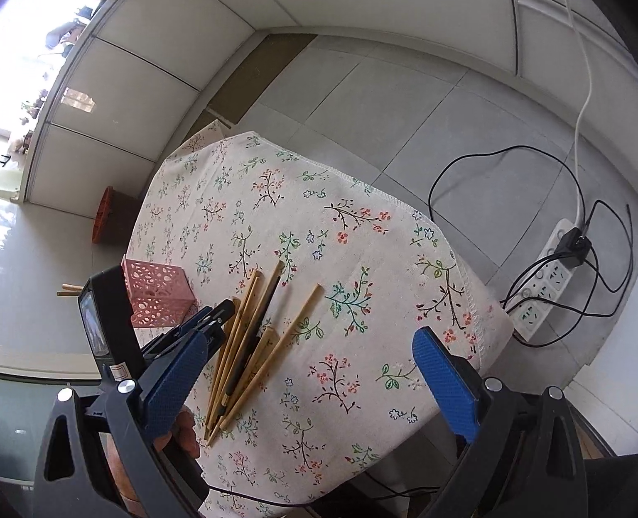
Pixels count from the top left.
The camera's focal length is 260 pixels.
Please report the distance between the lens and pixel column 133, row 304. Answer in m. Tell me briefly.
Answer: Looks like 0.249 meters.
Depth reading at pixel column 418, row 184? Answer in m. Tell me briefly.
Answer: Its depth is about 0.450 meters.
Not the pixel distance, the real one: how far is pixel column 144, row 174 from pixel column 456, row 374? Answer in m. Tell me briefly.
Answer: Best guess: 1.356 meters.
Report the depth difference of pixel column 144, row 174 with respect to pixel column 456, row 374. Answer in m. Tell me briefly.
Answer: 0.913 meters, approximately.
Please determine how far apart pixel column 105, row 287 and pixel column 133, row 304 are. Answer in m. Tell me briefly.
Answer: About 0.149 meters.
